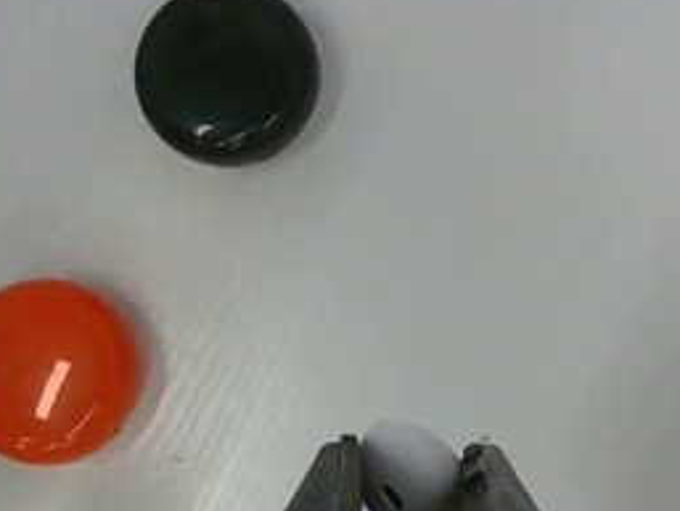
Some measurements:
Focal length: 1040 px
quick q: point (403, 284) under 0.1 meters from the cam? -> No
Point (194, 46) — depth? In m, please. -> 0.278 meters
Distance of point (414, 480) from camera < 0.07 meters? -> No
